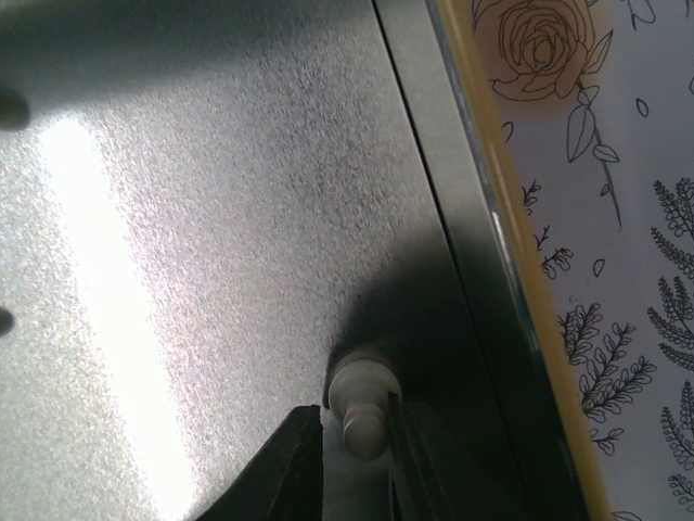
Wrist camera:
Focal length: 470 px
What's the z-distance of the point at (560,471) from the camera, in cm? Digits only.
11.2
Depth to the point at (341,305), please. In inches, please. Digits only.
4.1
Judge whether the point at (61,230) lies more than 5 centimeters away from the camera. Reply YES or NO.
YES
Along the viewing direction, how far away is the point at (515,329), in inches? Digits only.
4.2
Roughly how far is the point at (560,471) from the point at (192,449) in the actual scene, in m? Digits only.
0.089
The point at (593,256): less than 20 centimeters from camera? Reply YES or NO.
YES
